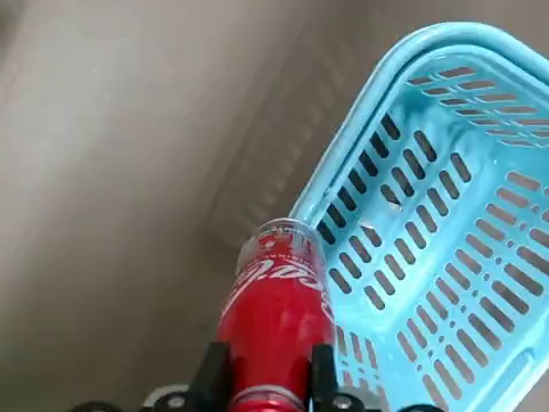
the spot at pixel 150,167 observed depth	46.4 cm
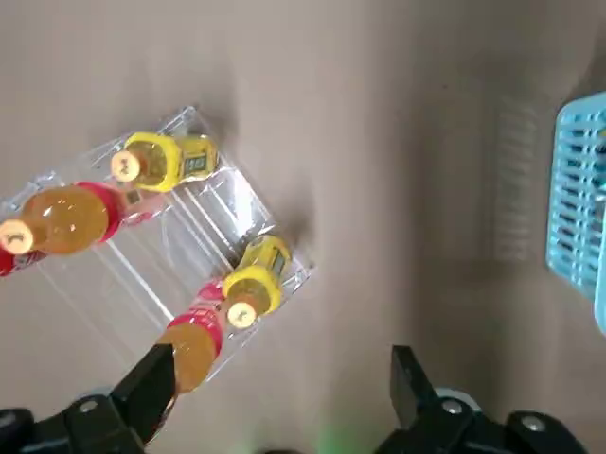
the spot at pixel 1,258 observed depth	32.4 cm
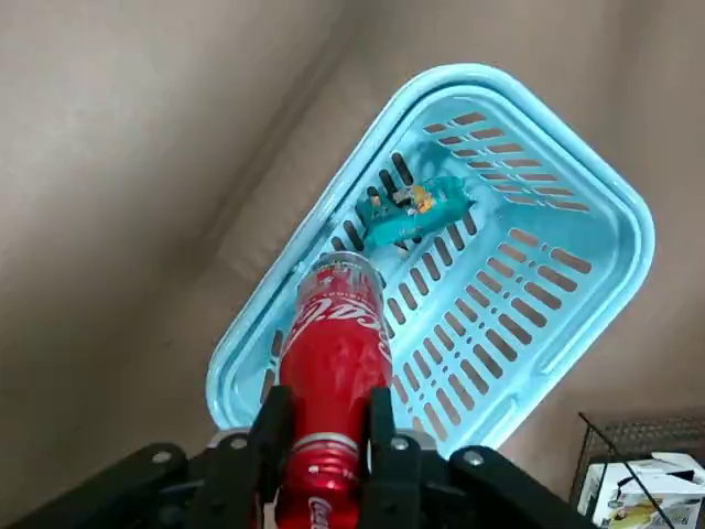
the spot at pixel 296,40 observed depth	40.5 cm
